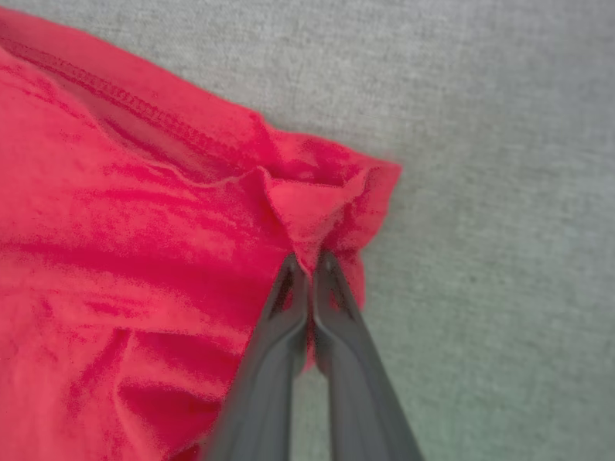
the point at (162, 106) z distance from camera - 4.8 inches
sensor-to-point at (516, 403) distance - 4.3 inches
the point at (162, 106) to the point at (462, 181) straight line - 3.8 inches
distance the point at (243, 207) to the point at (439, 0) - 3.6 inches
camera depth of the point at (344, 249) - 4.5 inches
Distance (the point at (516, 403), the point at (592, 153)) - 3.0 inches
